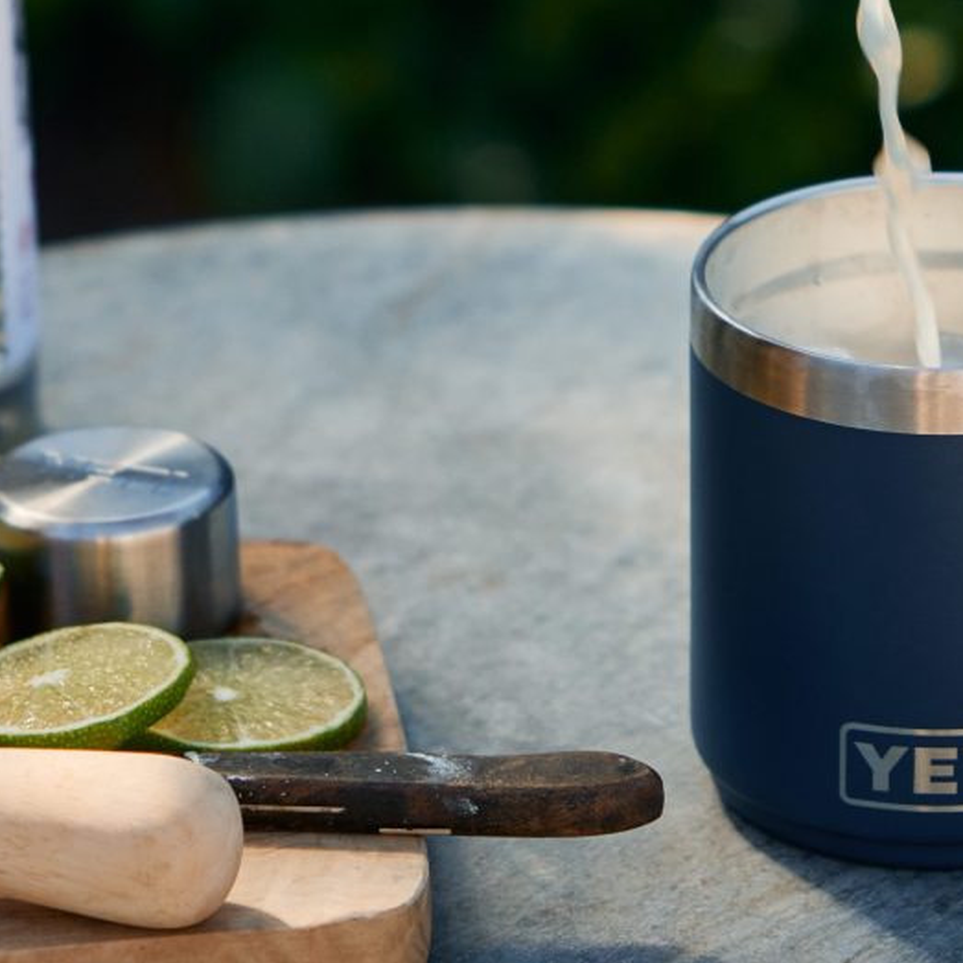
Query: Roughly how far is the navy yeti lowball cup seen at column 939, row 520 from the knife seen at column 437, row 788 in the actual scene? Answer in inches. Just the number.
Result: 4.0
Query: What's the range from the camera to the knife? Answer in inches. Just the number.
Result: 33.0
Query: Does the camera see the stainless steel shaker cap seen at column 115, row 531 from a shorter distance than the point at column 522, row 256?
Result: Yep
Query: How far do you reckon the stainless steel shaker cap seen at column 115, row 531 is from the lime slice seen at column 63, row 689? Answer in inches. Just the number.
Result: 1.9
Query: The navy yeti lowball cup seen at column 939, row 520 is how far from the camera? Answer in inches. Just the number.
Result: 32.9
Query: Find the depth of the lime slice seen at column 63, row 689. Answer in inches. Just the number.
Result: 34.3
